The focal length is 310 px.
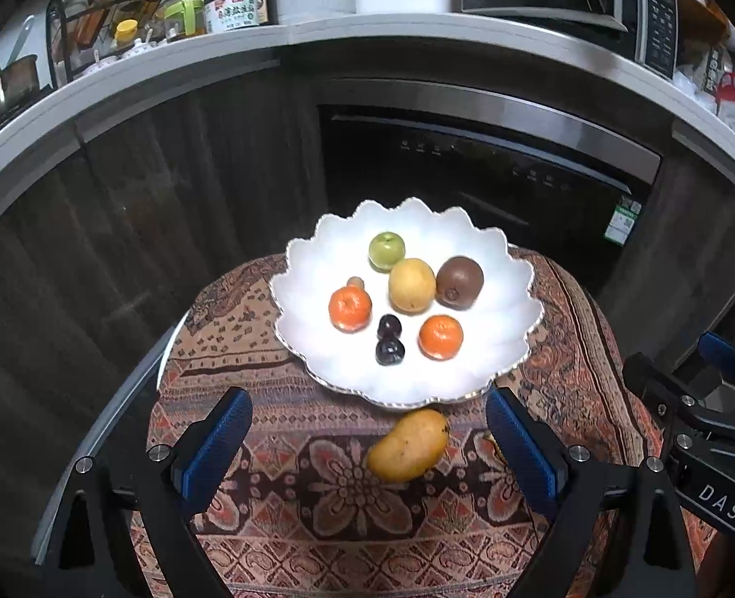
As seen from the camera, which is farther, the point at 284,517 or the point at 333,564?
the point at 284,517

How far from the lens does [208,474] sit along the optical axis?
68 mm

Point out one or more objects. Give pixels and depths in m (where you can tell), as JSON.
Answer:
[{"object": "patterned cloth", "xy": [293, 470], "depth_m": 0.239}, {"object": "white scalloped plate", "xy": [323, 360]}, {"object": "mango", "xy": [409, 446], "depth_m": 0.228}]

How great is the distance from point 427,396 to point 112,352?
1.368 ft

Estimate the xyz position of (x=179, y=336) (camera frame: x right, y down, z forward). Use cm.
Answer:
(-23.8, 4.6, 33.4)

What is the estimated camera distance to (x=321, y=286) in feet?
1.171

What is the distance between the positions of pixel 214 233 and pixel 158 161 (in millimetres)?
162

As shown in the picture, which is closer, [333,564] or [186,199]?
[333,564]

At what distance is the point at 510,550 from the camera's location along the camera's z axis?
6.88 inches

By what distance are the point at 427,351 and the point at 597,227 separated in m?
0.376

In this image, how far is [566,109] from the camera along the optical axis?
0.989ft

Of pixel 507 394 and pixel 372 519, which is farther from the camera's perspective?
pixel 372 519

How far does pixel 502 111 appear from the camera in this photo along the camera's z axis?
355 mm

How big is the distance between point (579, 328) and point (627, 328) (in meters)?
0.312

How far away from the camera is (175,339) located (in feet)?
1.089

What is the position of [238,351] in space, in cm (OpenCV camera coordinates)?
(-14.9, 6.0, 32.7)

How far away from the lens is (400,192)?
550 mm

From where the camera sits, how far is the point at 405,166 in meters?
0.504
